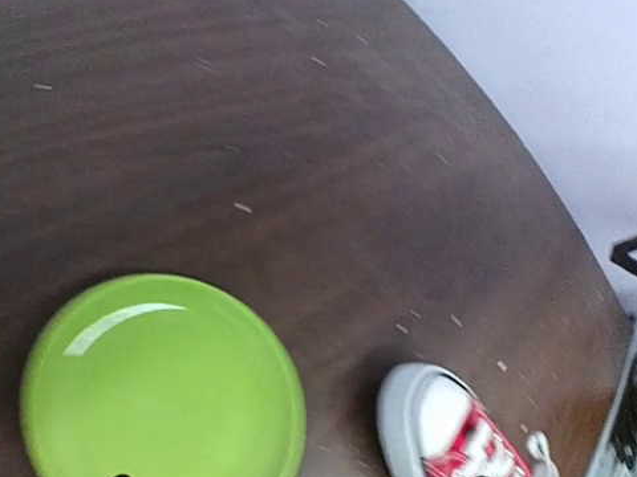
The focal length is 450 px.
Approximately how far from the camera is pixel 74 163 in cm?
26.2

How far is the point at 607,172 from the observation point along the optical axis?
61.6 centimetres

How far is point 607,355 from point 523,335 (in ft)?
0.692

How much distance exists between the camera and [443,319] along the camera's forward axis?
366 mm

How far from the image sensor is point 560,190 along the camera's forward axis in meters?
0.680

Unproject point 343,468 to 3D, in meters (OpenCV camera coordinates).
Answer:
(0.017, 0.146, 0.258)

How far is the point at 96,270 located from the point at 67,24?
0.232 metres

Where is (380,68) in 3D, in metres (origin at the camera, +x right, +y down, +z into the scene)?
(0.075, -0.206, 0.510)

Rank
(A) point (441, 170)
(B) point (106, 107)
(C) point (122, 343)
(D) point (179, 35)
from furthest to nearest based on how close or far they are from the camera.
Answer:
1. (A) point (441, 170)
2. (D) point (179, 35)
3. (B) point (106, 107)
4. (C) point (122, 343)

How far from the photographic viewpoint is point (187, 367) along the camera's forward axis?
23.5 cm

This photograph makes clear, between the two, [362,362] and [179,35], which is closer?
[362,362]

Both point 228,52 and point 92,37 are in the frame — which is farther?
point 228,52

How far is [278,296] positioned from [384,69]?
1.133 ft

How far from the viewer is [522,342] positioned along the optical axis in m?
0.412

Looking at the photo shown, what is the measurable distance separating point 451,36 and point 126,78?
1.996 feet

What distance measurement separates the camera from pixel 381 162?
422mm

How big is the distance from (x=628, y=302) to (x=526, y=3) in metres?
0.524

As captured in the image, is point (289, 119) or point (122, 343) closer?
point (122, 343)

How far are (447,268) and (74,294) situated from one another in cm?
31.0

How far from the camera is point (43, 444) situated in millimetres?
169

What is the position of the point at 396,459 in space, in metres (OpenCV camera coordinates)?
(0.049, 0.134, 0.248)

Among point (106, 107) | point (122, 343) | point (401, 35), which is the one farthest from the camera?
point (401, 35)

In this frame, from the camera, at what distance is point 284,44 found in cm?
43.7
